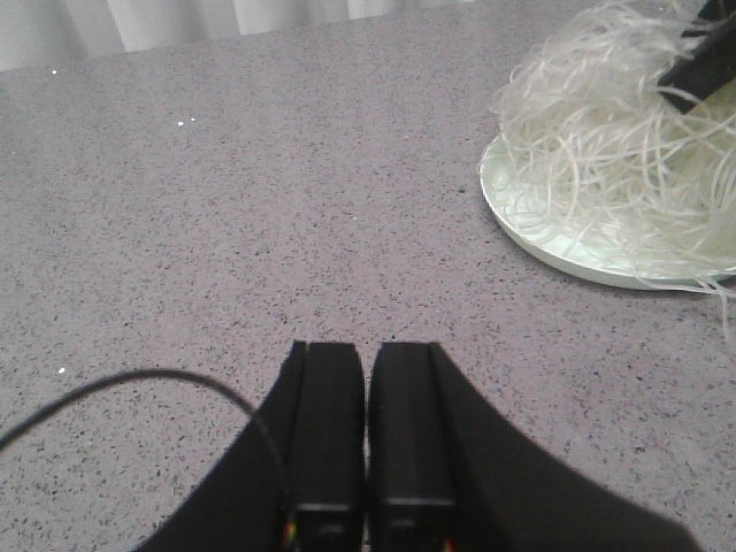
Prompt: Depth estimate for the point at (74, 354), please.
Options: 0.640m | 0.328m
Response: 0.328m

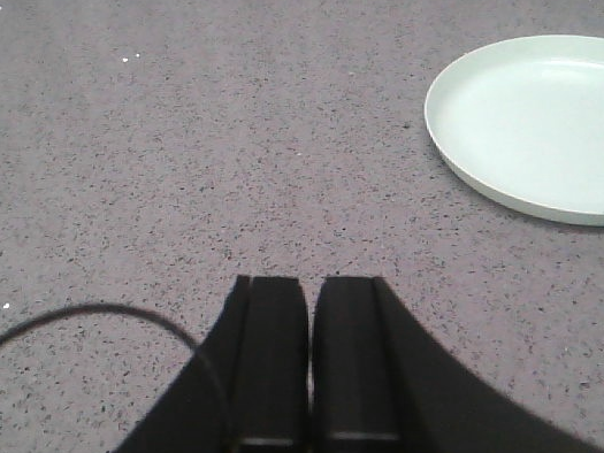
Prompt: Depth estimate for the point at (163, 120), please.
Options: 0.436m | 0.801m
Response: 0.436m

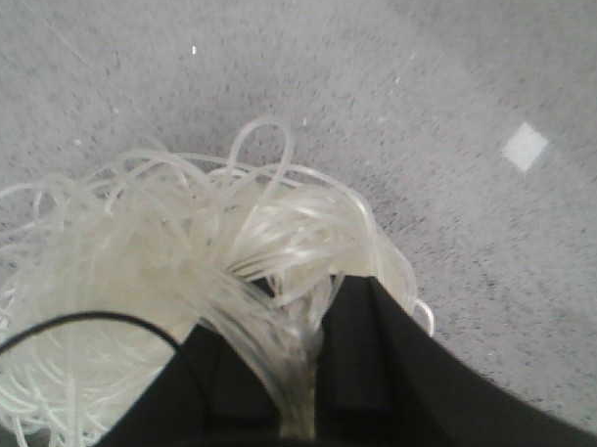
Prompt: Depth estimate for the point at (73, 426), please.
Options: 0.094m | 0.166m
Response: 0.166m

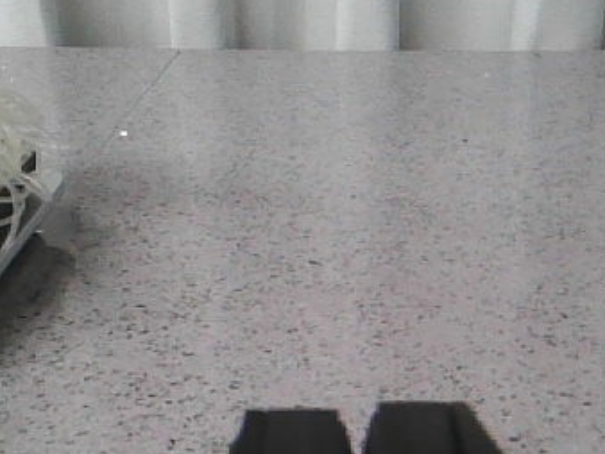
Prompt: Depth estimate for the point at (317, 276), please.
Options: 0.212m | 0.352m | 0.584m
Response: 0.352m

